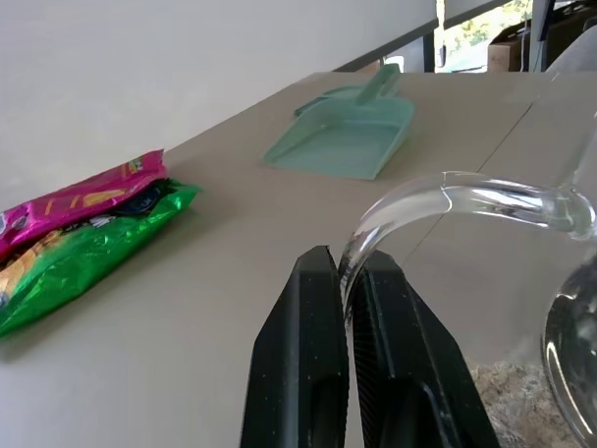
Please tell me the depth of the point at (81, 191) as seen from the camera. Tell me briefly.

388 mm from the camera.

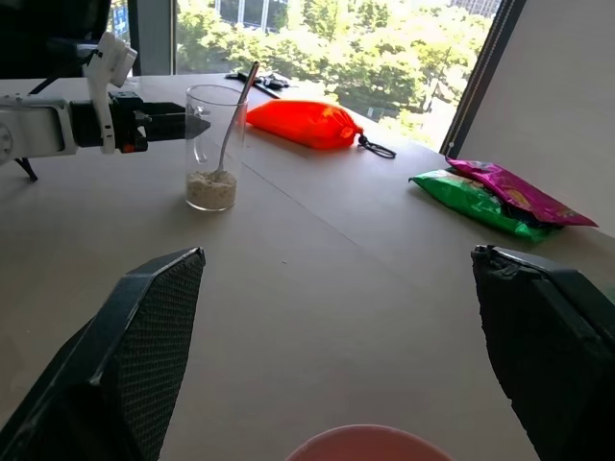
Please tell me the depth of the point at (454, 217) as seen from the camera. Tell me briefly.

555 mm from the camera.

